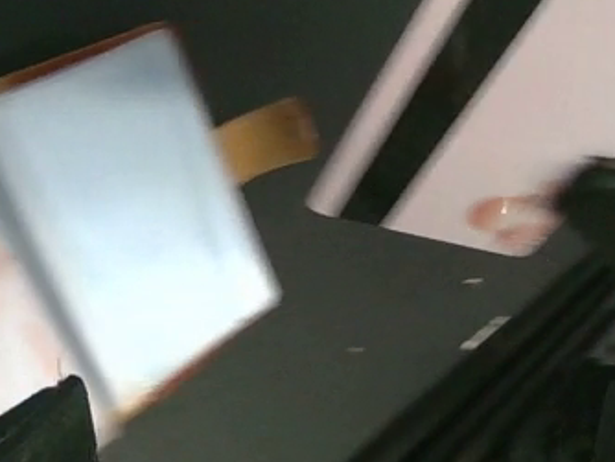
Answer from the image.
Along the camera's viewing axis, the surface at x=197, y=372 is 24.4 cm out.
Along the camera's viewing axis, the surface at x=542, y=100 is 12.9 cm out.
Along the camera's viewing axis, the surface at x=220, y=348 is 25.2 cm out.
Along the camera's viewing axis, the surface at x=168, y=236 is 21.5 cm out.
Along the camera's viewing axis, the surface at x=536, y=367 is 42.7 cm out.
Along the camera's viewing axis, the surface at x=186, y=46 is 24.4 cm out.
